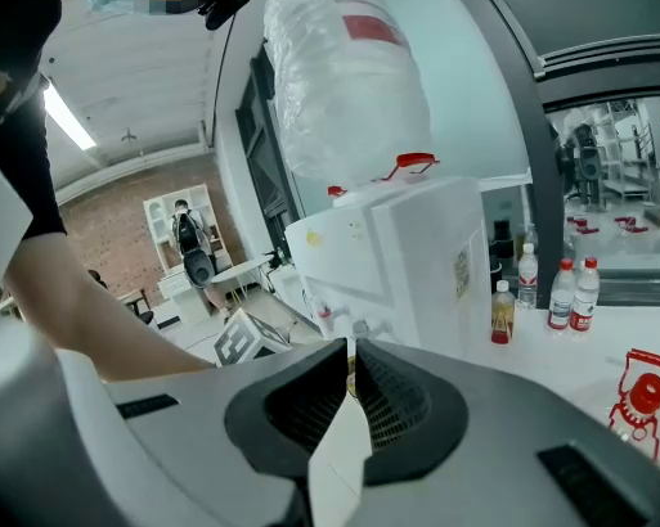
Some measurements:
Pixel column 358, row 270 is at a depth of 9.5 inches.
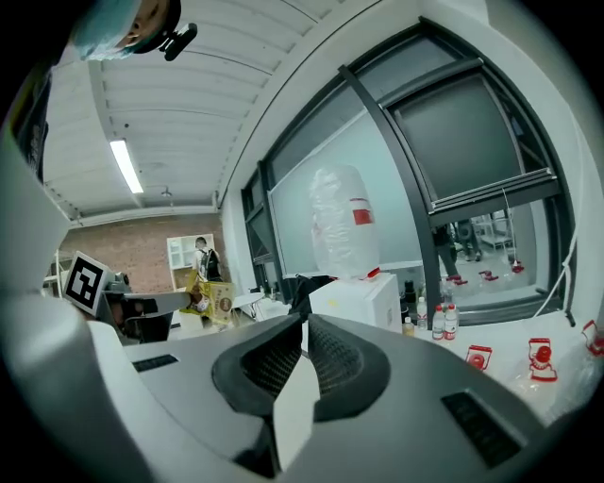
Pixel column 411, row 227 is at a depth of 33.9 inches.
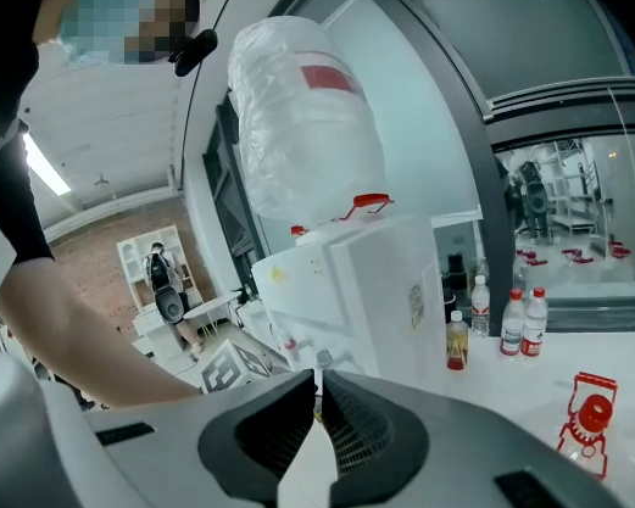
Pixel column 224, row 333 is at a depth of 100.4 inches.
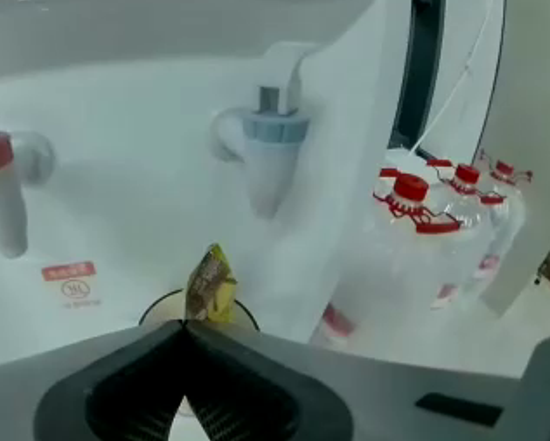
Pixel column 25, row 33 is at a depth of 2.1 inches.
